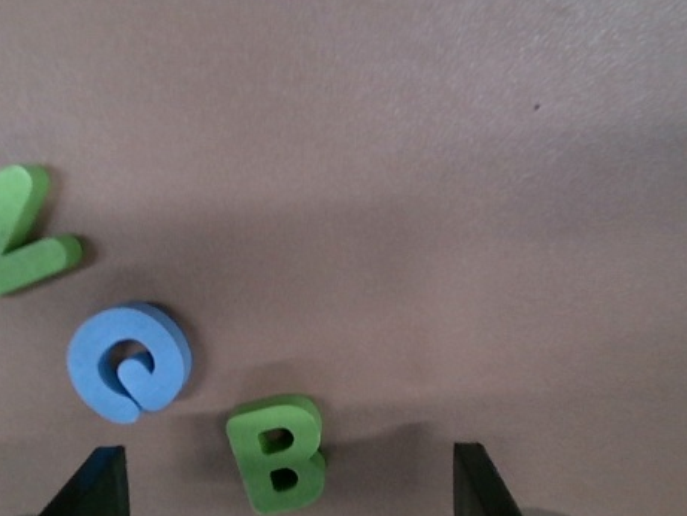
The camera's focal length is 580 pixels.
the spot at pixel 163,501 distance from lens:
171 millimeters
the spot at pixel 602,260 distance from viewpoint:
159 millimeters
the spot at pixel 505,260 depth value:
159 millimeters
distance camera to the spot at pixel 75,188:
154 millimeters
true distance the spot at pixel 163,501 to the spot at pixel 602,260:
145 millimeters
